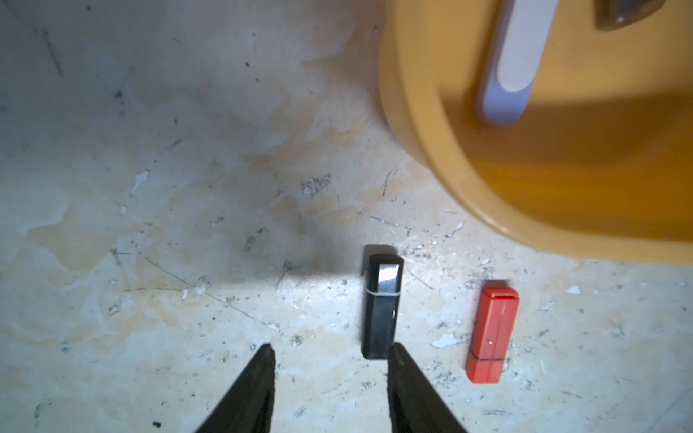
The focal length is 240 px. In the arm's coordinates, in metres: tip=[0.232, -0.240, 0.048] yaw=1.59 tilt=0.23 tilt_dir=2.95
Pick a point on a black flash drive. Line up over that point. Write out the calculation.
Black flash drive: at (380, 310)
Spot straight below the gripper: (336, 297)
Gap right in the picture ≈ 0.022 m
Gap up in the picture ≈ -0.002 m
Picture right, in the arm's axes = (cos(yaw), sin(yaw)) = (cos(1.59), sin(1.59)) = (-0.019, 1.000)
Picture up, in the arm's axes = (-sin(yaw), cos(yaw)) = (-1.000, -0.019)
Move = gap right × picture right + gap up × picture up = 0.022 × (-0.019, 1.000) + (-0.002) × (-1.000, -0.019) = (0.002, 0.022) m
New position = tip + move = (0.232, -0.240) + (0.002, 0.022) = (0.234, -0.218) m
Length of the move = √(0.002² + 0.022²) = 0.022 m
Lined up before moving (within 0.02 m)? 0.022 ≥ 0.02, so no
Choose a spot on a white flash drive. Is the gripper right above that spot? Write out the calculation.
White flash drive: at (514, 63)
Spot straight below the gripper: (336, 297)
Gap right in the picture ≈ 0.072 m
Gap up in the picture ≈ 0.104 m
Picture right, in the arm's axes = (cos(yaw), sin(yaw)) = (cos(1.59), sin(1.59)) = (-0.019, 1.000)
Picture up, in the arm's axes = (-sin(yaw), cos(yaw)) = (-1.000, -0.019)
Move = gap right × picture right + gap up × picture up = 0.072 × (-0.019, 1.000) + 0.104 × (-1.000, -0.019) = (-0.105, 0.070) m
New position = tip + move = (0.232, -0.240) + (-0.105, 0.070) = (0.127, -0.170) m
Length of the move = √((-0.105)² + 0.070²) = 0.126 m
Lined up (within 0.02 m)? 0.126 ≥ 0.02, so no
